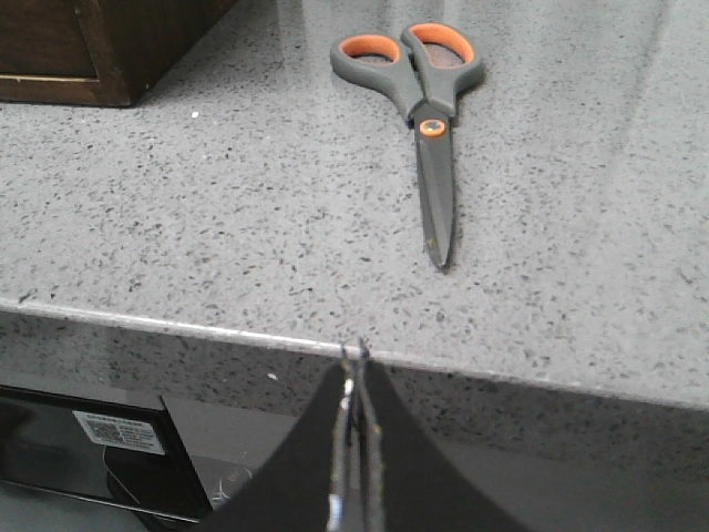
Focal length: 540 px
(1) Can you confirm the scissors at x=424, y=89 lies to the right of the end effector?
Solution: yes
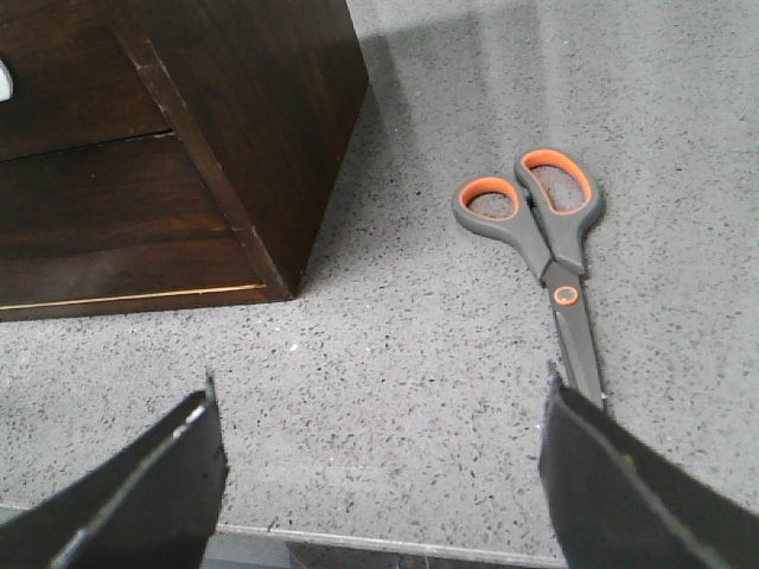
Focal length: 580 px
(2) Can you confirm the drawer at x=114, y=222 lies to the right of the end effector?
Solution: no
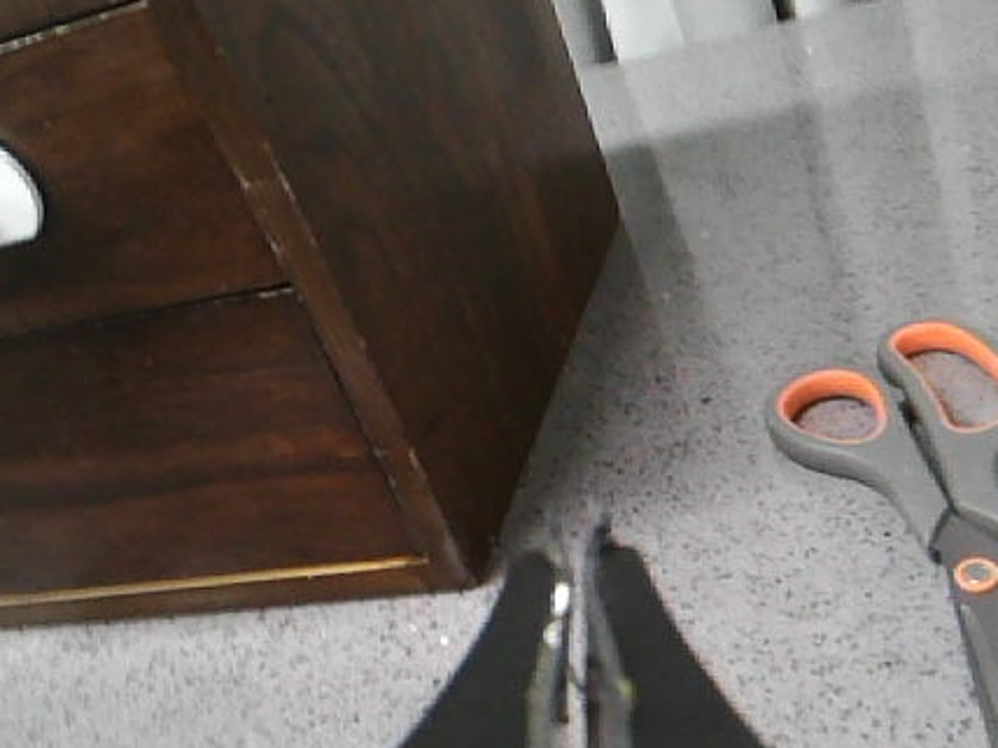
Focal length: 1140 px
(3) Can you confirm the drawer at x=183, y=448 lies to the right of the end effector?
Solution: no
